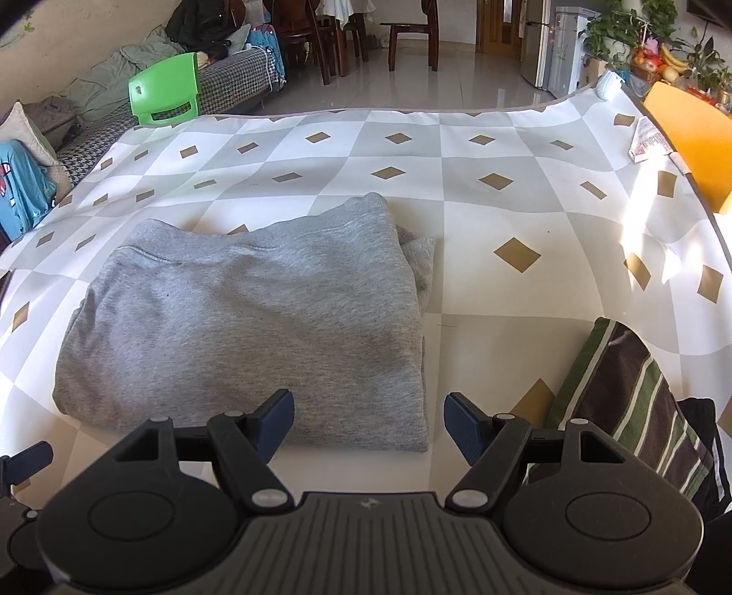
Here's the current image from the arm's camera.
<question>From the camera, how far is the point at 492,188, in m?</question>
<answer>0.459 m</answer>
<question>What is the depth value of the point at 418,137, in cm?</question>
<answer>62.5 cm</answer>
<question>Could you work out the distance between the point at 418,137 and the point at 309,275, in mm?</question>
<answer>495 mm</answer>
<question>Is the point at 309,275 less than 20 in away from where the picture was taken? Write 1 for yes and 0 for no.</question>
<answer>1</answer>
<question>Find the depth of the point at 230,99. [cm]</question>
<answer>130.7 cm</answer>
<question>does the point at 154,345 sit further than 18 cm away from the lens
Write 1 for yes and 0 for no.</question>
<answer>1</answer>
